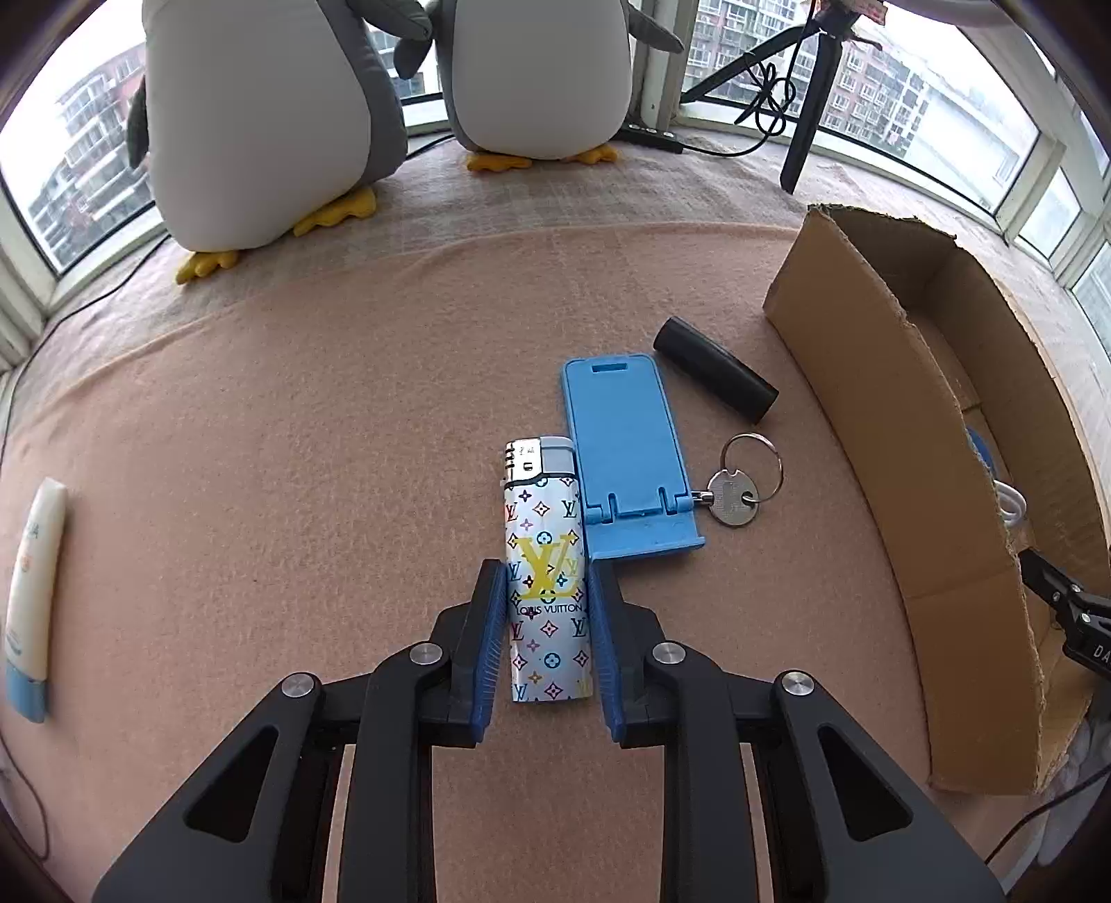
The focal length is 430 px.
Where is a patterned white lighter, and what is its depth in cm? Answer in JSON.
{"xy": [546, 556], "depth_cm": 11.6}
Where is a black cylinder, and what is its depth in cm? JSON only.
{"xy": [716, 379], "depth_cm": 14.9}
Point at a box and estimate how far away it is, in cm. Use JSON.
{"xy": [903, 431], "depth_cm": 11.0}
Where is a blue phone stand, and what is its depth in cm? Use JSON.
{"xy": [625, 452], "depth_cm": 13.6}
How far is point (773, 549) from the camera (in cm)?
13.2
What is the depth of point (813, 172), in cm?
28.8
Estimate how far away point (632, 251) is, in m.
0.192
